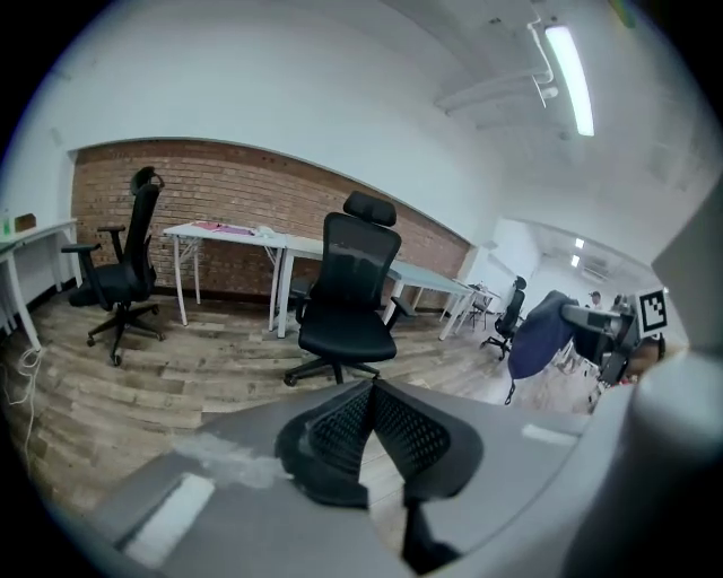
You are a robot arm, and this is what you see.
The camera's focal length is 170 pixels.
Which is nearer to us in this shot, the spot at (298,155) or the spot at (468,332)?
spot at (298,155)
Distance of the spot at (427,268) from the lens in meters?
2.42
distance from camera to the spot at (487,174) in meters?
1.94
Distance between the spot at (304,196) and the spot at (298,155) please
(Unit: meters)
0.36
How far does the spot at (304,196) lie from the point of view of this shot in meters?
1.35
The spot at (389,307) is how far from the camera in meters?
1.39
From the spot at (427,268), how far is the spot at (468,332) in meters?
1.30
